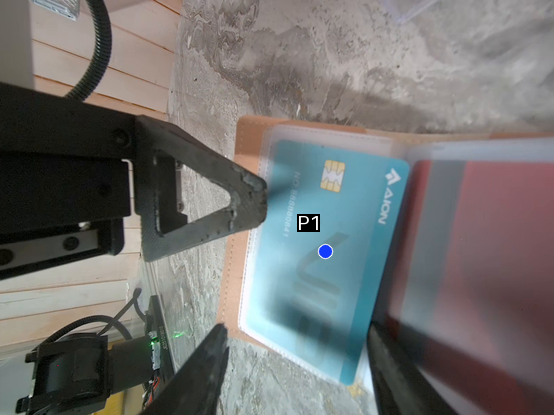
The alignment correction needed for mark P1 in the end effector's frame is 1.0cm to the right and 3.2cm up.
